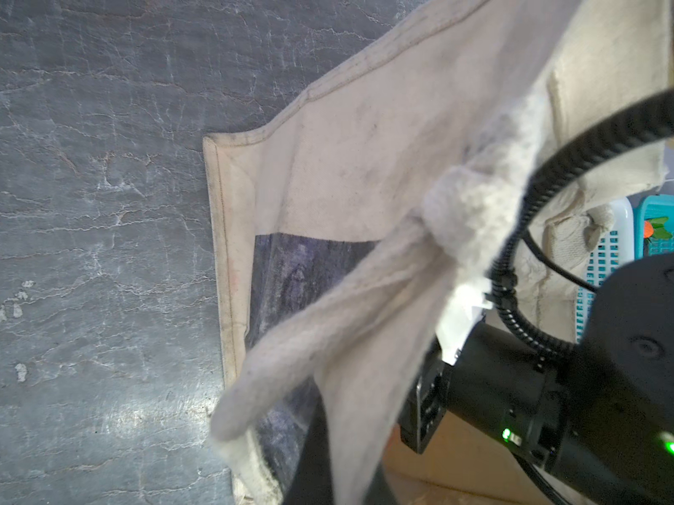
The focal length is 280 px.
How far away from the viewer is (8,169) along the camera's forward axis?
222mm

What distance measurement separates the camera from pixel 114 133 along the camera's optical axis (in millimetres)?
249

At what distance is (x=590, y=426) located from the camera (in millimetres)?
113

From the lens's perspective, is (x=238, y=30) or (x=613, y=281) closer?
(x=613, y=281)

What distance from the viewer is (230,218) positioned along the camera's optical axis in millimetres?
289

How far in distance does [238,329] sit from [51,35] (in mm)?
286

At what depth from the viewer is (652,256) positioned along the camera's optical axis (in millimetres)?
95

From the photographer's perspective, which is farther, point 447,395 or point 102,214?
point 102,214

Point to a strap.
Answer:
[317,341]

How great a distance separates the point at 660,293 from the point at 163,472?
381mm

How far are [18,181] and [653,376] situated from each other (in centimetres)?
38.5

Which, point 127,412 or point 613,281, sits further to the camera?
point 127,412

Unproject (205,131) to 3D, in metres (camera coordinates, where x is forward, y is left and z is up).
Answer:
(0.279, 0.131, 0.112)

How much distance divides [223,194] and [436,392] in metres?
0.25

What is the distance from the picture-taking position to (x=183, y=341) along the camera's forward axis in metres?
0.28

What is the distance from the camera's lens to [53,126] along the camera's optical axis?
23.2cm

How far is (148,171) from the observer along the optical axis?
261 millimetres

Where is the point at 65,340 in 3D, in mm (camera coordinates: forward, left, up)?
(242, 235, -71)
